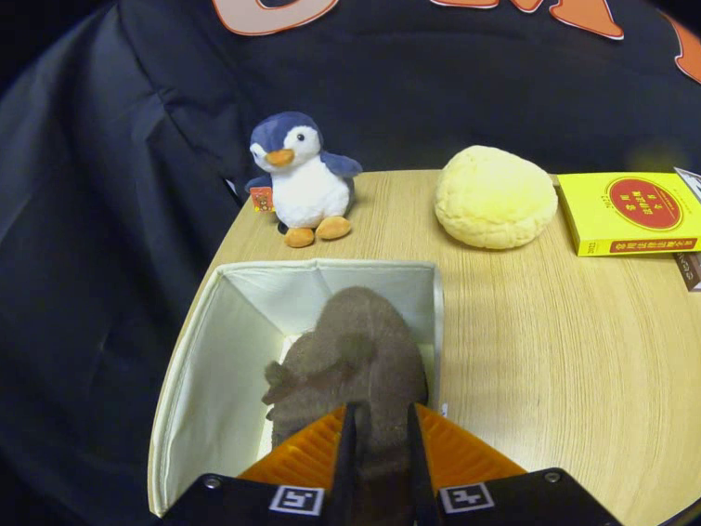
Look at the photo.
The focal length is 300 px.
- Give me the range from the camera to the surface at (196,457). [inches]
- 7.2 inches
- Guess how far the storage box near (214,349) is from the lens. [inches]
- 9.2 inches
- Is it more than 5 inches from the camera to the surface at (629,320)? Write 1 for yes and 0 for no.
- 1
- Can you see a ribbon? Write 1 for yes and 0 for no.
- 0
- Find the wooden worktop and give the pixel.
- (594,359)
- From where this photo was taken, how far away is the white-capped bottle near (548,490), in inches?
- Not visible
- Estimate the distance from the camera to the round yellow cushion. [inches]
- 12.7 inches
